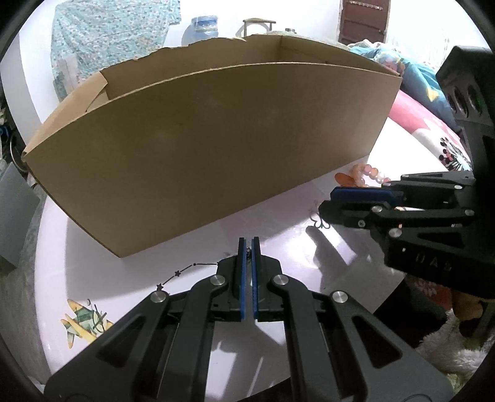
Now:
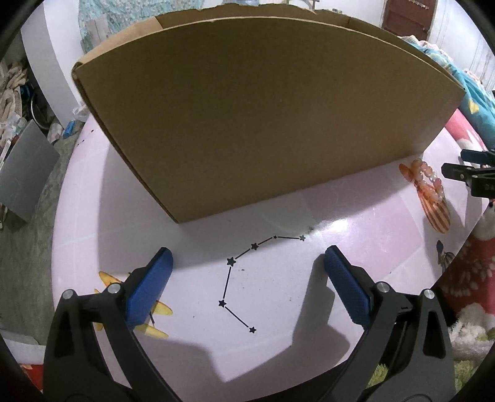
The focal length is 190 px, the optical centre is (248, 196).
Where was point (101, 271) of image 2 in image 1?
[69, 299]
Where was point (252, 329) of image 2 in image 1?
hidden
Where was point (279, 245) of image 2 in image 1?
[198, 271]
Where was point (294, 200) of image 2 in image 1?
[212, 231]
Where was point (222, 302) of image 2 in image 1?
hidden
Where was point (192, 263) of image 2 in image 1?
[131, 289]
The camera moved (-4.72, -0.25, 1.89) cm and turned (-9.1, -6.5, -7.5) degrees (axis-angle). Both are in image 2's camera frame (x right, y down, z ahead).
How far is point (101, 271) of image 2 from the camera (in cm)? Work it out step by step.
Match in image 1: (69, 299)
Lens distortion: too large to triangulate
Depth by eye ≈ 10.4 cm
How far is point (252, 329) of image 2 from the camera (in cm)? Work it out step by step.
Match in image 1: hidden, so can't triangulate
Depth by eye ≈ 9.3 cm
